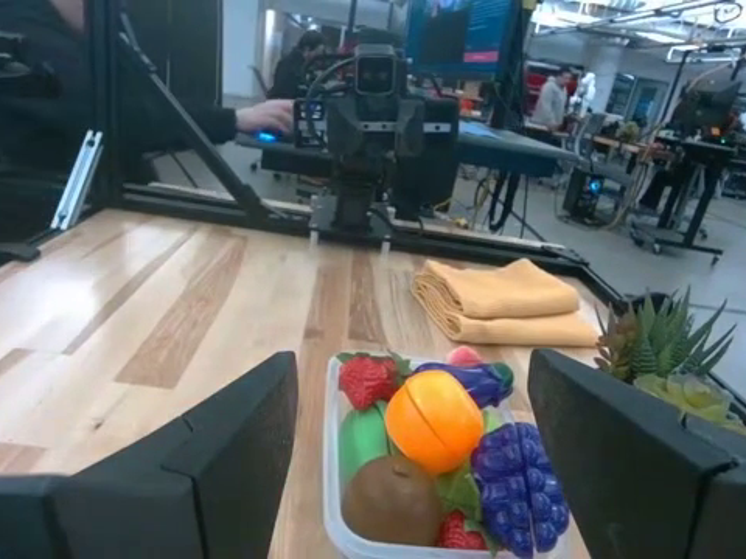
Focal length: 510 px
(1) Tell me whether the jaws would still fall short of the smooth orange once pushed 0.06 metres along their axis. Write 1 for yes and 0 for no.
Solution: 1
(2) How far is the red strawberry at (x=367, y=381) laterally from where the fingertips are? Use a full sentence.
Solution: Compared with the fingertips, the red strawberry at (x=367, y=381) sits off to the side by 0.011 metres to the left.
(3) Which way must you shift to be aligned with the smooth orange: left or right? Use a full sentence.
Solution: The side of the gripper that the smooth orange is on is the right.
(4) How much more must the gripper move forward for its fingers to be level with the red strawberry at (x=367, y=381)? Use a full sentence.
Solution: Along the gripper's pointing direction, the red strawberry at (x=367, y=381) lies ahead of the fingertips by 0.183 metres.
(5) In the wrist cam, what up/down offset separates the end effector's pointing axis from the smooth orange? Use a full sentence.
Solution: The gripper's vertical error to the smooth orange, expressed in its own frame, is 0.101 metres down.
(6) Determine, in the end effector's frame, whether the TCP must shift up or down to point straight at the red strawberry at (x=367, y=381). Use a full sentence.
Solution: For pointing at the red strawberry at (x=367, y=381), the required vertical shift in the gripper's frame is down.
